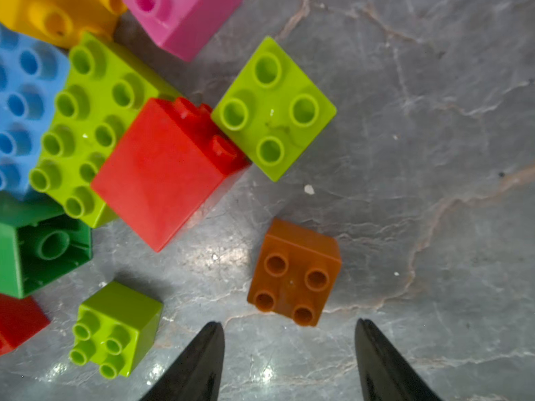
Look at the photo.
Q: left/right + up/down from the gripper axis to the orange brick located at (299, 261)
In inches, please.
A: Aligning the claw with the orange brick located at (299, 261) in gripper coordinates takes 0.1 in right and 1.1 in up.
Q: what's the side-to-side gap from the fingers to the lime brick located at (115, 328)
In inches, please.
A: The side offset from the fingertips to the lime brick located at (115, 328) works out to 3.4 in left.
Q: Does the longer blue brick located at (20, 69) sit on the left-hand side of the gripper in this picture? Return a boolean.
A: True
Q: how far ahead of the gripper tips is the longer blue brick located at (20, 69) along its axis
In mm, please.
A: The approach depth from the fingertips to the longer blue brick located at (20, 69) is about 29 mm.
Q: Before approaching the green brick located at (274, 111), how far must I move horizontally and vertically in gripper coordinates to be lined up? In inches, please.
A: To line the gripper up with the green brick located at (274, 111) in its own frame, it should move 0.2 in left and 3.1 in up.
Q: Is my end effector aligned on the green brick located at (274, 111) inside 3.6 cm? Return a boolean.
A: False
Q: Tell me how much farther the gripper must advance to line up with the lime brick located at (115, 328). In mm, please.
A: The fingertips would draw even with the lime brick located at (115, 328) after a forward move of 11 mm.
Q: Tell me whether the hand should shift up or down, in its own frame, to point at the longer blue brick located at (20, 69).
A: In the gripper's frame, pointing straight at the longer blue brick located at (20, 69) requires the gripper to move up.
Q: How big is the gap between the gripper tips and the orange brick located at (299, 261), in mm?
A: From the end effector fingertips to the orange brick located at (299, 261) it is 30 mm.
